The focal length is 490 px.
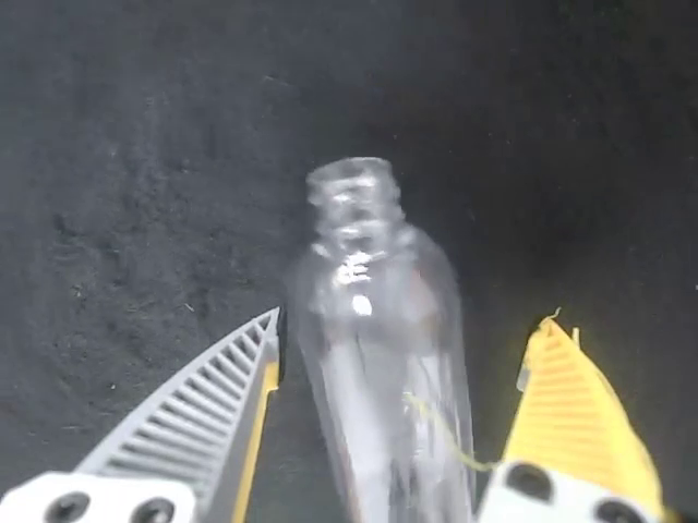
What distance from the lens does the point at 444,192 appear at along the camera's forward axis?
5.23 inches

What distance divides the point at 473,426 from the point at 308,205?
0.309ft

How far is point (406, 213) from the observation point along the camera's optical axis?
135 millimetres

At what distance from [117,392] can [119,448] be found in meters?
0.087

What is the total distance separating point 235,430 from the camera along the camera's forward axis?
0.303 feet

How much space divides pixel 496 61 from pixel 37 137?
11.7 centimetres

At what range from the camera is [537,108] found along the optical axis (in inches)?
4.88

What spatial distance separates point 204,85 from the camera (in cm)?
12.2

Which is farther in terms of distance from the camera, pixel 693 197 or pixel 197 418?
pixel 693 197

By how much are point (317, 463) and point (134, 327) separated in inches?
3.08

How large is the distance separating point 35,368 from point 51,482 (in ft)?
0.330

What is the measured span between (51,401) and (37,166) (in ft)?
0.263

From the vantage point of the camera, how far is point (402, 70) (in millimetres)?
120

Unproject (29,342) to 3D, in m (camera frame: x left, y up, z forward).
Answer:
(0.094, -0.027, 0.153)

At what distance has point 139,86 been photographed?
12.3cm

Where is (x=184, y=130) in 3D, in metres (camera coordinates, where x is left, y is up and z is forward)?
(0.038, 0.032, 0.127)

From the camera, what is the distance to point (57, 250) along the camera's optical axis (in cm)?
14.0

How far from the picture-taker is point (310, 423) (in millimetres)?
166

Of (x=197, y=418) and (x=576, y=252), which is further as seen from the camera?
(x=576, y=252)

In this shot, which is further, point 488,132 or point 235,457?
point 488,132

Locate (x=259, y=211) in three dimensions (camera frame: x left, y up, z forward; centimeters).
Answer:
(2.1, 1.2, 13.5)
